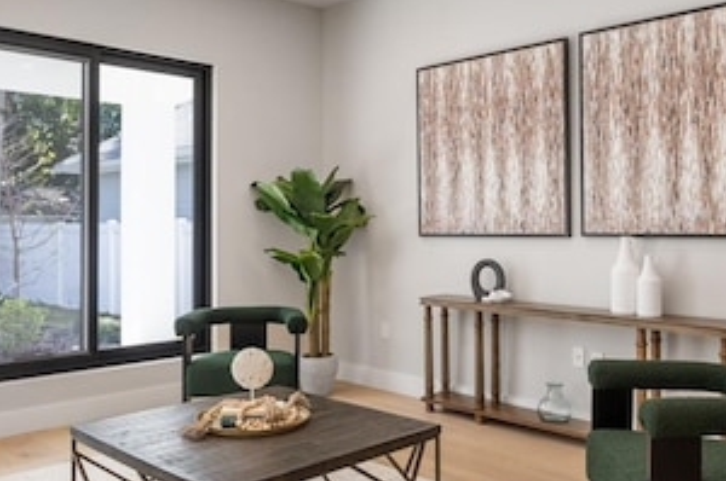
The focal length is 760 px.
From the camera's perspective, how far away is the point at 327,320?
5.58m

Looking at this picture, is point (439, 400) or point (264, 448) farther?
point (439, 400)

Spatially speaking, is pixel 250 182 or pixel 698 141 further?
pixel 250 182

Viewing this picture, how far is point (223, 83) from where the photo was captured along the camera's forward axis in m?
5.35

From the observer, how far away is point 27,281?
4545 millimetres

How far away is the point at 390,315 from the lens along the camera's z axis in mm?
5585

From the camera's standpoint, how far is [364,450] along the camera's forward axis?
8.64 feet

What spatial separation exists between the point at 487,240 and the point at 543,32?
1.34 metres

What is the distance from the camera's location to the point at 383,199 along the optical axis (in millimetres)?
5612

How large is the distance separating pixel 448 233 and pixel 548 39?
4.59ft

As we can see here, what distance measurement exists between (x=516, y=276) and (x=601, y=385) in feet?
6.60

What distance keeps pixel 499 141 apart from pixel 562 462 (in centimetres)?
192

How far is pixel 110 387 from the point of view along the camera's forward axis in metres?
4.85

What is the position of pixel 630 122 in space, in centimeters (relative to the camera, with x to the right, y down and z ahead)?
(144, -65, 414)

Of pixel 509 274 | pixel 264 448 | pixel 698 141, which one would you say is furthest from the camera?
pixel 509 274

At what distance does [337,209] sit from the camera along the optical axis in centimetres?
556

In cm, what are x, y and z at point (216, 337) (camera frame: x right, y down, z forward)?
(-101, 65, 532)

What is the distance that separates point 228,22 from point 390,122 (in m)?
1.37

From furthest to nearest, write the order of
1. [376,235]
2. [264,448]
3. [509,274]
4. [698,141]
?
[376,235], [509,274], [698,141], [264,448]

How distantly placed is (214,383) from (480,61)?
2569 millimetres

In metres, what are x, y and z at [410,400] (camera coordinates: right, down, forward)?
(0.31, 1.06, 5.30)

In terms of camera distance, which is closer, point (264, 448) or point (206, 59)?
point (264, 448)

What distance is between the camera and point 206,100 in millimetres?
5380
